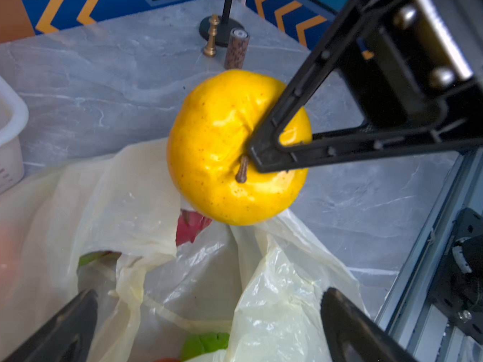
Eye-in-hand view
The remaining forward travel before the fingers are even with the green fruit at (x=204, y=341) is 3 inches.
The end effector points straight at the yellow fruit at (x=224, y=148) after shifting 0 inches right and 2 inches up.
